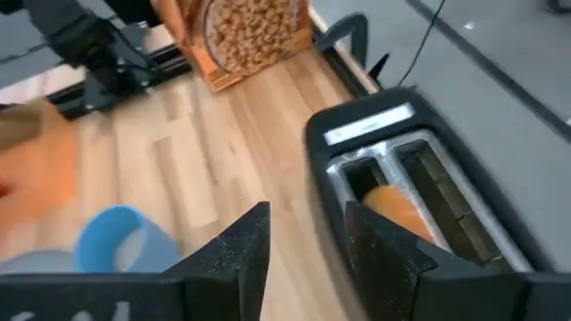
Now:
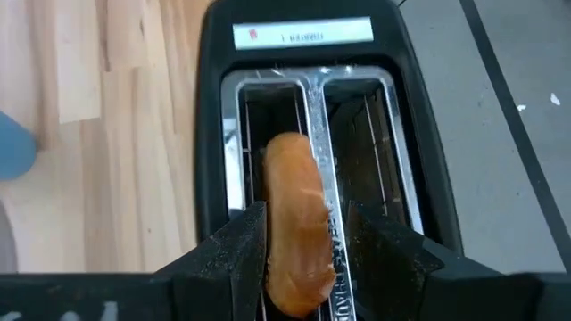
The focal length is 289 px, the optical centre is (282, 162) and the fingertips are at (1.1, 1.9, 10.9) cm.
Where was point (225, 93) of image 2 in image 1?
[330, 173]
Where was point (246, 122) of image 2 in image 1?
[348, 187]
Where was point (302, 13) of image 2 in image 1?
[362, 113]
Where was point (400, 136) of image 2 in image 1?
[452, 171]
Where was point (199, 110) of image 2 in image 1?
[321, 186]
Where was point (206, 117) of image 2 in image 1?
[325, 189]
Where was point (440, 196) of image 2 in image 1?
[501, 202]
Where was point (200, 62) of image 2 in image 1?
[311, 160]
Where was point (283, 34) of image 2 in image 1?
[355, 129]
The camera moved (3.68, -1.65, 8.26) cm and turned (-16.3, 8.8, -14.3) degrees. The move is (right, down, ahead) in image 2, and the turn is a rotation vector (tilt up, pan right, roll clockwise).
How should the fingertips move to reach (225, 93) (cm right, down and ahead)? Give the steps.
Match in image 1: (330, 173)
Lens distortion: small
Without the rotation = (330, 173) rotated by (16.3, -8.8, 14.3) degrees = (292, 97)
Disparity in x = 292 - 225 = 67 px
Pixels from centre = 292 - 282 = 10 px
Depth = (focal length × move right - pixels from centre × move ahead) / disparity = (289 × 3.68 - 10 × 8.26) / 67 = (1063.52 - 82.6) / 67 = 980.92 / 67 = 14.6 cm
Right of the camera = (x - centre x) × depth / focal length = (225 - 282) × 14.6 / 289 = -2.9 cm
Down from the camera = (y - centre y) × depth / focal length = (93 - 162) × 14.6 / 289 = -3.5 cm
From the fingertips = (right, down, depth) - fingertips = (-2.9, -3.5, 14.6) - (1.1, 1.9, 10.9) = (-4.0, -5.4, 3.7) cm
Is that point where the fingertips would close? no
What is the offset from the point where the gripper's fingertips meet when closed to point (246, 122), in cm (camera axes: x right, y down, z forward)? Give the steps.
Match in image 1: (348, 187)
Lens distortion: small
Without the rotation = (348, 187) rotated by (16.3, -8.8, 14.3) degrees = (305, 115)
Disparity in x = 305 - 246 = 59 px
Pixels from centre = 305 - 282 = 23 px
Depth = (focal length × move right - pixels from centre × move ahead) / disparity = (289 × 3.68 - 23 × 8.26) / 59 = (1063.52 - 189.98) / 59 = 873.54 / 59 = 14.8 cm
Right of the camera = (x - centre x) × depth / focal length = (246 - 282) × 14.8 / 289 = -1.8 cm
Down from the camera = (y - centre y) × depth / focal length = (122 - 162) × 14.8 / 289 = -2.0 cm
From the fingertips = (right, down, depth) - fingertips = (-1.8, -2.0, 14.8) - (1.1, 1.9, 10.9) = (-2.9, -3.9, 3.9) cm
Is that point where the fingertips would close? no
